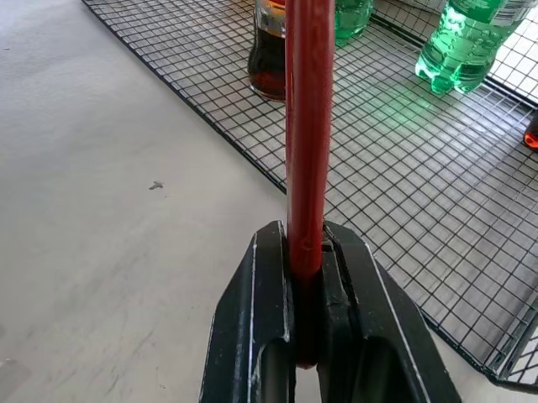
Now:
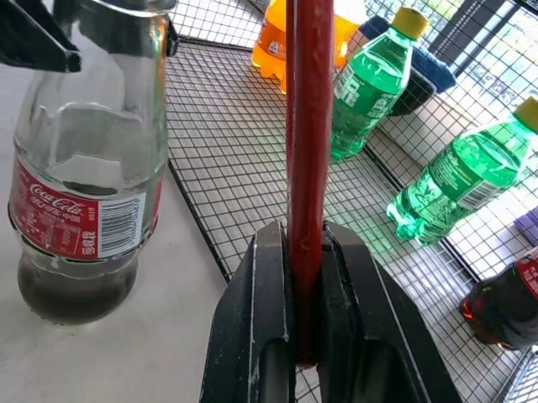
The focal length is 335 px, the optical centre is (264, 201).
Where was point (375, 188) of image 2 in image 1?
[397, 54]
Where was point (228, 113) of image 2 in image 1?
[222, 34]
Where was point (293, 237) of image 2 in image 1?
on the gripper
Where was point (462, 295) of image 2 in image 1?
[523, 128]
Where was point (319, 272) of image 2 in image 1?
on the gripper
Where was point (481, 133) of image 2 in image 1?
out of view
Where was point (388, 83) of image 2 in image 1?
out of view
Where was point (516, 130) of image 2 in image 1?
out of view
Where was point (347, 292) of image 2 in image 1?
on the gripper
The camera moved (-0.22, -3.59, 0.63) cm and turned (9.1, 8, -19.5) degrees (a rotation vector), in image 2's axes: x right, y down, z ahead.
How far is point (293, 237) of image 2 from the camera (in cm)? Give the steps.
Match in image 1: it moves with the camera, so can't triangulate
Estimated depth: about 6.5 cm
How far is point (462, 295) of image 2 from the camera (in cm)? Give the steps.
Match in image 1: (523, 128)
Lens distortion: small
Corrected for the turn = (523, 128) rotated by (-9.1, -8, 19.5) degrees = (455, 260)
Shift in y = 260 - 295 = -35 px
Pixels from centre = 260 - 201 = 59 px
Depth = (focal length * move down - pixels from centre * move ahead) / shift = (335 * (-3.59) - 59 * 0.63) / (-35) = (-1202.65 - 37.17) / (-35) = -1239.82 / (-35) = 35.4 cm
